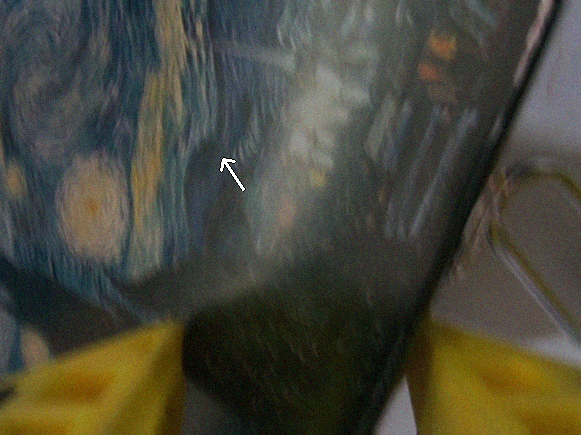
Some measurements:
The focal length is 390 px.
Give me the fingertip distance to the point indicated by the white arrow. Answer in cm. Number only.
4.7
